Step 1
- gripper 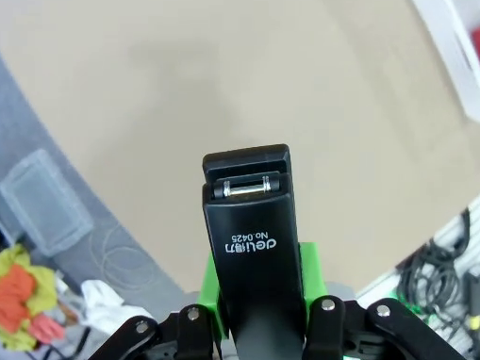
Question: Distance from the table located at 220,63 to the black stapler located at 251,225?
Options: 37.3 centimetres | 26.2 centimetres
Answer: 26.2 centimetres

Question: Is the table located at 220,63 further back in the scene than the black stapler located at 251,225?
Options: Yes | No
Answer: Yes

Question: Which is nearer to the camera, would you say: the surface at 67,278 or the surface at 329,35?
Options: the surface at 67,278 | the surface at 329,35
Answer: the surface at 329,35

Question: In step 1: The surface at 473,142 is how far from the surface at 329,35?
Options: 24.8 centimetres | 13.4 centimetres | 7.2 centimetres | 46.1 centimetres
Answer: 24.8 centimetres

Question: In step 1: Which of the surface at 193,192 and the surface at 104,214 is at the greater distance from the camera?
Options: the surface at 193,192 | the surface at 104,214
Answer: the surface at 104,214

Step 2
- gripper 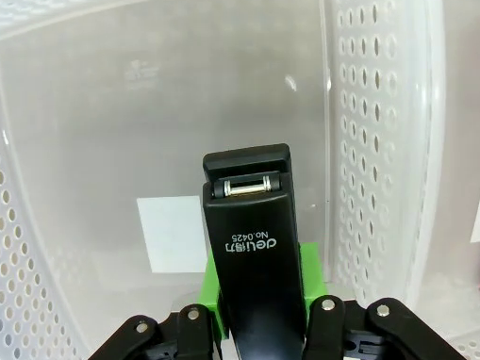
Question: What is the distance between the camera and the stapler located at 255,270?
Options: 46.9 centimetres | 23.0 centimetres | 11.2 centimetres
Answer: 11.2 centimetres

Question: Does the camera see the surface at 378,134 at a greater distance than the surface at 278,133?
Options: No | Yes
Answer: No

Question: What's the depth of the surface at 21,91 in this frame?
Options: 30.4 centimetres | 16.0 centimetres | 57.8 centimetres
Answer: 16.0 centimetres

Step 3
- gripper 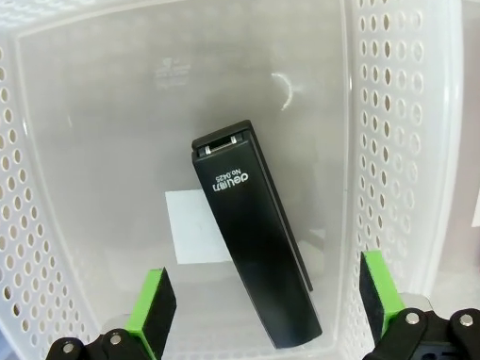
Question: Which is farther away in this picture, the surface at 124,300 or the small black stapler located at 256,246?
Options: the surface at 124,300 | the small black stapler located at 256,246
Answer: the surface at 124,300

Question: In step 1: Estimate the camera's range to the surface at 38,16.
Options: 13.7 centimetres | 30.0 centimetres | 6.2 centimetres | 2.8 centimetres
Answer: 30.0 centimetres

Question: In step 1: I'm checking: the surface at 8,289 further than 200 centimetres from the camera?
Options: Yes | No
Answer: No

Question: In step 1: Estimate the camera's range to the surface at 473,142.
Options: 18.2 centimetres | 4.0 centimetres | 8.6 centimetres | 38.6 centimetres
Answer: 38.6 centimetres

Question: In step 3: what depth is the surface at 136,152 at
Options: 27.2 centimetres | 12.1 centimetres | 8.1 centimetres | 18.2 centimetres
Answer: 18.2 centimetres

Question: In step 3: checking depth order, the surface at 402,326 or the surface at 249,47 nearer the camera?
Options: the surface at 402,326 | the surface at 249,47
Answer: the surface at 402,326

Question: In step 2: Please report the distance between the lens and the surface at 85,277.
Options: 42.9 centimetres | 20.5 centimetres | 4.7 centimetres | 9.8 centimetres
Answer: 20.5 centimetres

